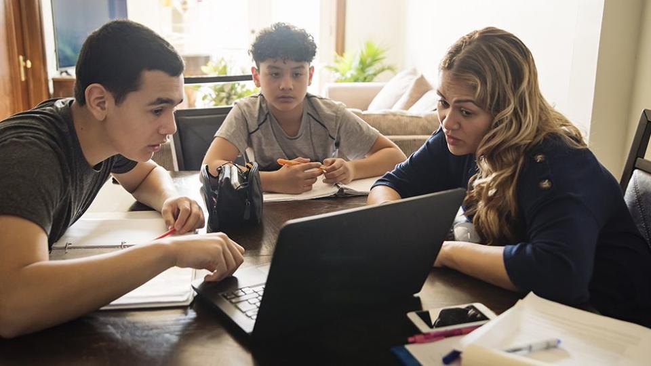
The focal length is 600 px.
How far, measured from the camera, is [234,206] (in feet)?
4.45

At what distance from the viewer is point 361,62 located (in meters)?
5.31

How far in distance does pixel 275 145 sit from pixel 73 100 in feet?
2.61

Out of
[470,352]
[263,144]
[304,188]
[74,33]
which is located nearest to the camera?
[470,352]

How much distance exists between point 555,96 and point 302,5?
371 cm

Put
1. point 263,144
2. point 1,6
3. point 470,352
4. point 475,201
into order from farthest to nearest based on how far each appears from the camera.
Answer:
point 1,6
point 263,144
point 475,201
point 470,352

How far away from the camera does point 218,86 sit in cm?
492

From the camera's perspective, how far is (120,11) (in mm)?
5418

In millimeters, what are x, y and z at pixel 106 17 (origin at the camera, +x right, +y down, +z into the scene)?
(-1915, -1441, 5258)

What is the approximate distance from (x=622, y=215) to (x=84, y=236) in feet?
3.64

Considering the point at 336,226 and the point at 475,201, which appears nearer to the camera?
the point at 336,226

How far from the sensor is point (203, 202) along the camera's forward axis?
1.59 m

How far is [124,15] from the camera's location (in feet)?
18.1

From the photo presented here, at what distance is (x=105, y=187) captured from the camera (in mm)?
1772

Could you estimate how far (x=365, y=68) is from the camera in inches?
210

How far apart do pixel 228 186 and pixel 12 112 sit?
340cm

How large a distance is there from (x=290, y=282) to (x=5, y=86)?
156 inches

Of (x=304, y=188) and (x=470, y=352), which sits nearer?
(x=470, y=352)

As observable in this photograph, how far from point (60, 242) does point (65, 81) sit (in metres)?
3.84

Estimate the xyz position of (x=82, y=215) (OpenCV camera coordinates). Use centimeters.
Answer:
(-58, 8, 143)

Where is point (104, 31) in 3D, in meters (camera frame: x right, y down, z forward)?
(-0.45, -0.31, 1.24)

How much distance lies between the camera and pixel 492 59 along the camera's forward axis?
1.21m

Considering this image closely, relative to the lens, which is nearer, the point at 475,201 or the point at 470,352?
the point at 470,352
